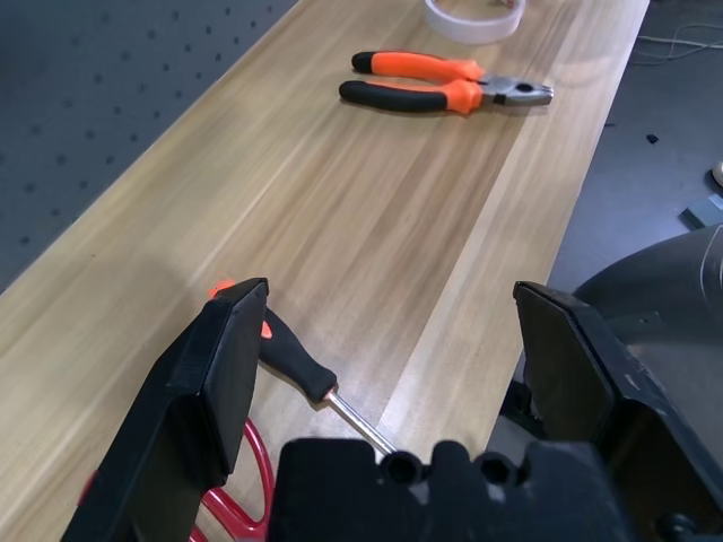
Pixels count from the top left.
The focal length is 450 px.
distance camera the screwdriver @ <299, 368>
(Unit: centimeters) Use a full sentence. Relative to the camera, the screwdriver @ <299, 368> sits at a depth of 23.1 cm.
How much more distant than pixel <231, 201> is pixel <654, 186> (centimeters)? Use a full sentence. Depth-wise, pixel <654, 186> exceeds pixel <231, 201> by 73.8 cm.
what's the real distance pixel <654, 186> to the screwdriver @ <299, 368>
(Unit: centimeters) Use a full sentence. Pixel <654, 186> and the screwdriver @ <299, 368> sit about 111.4 cm from each other.
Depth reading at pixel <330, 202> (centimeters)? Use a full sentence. From the lens, pixel <330, 202> is about 29.5 cm away.
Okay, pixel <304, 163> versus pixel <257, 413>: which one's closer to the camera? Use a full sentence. Out of pixel <304, 163> and pixel <257, 413>, closest to the camera is pixel <257, 413>.
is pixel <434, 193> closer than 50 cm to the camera yes
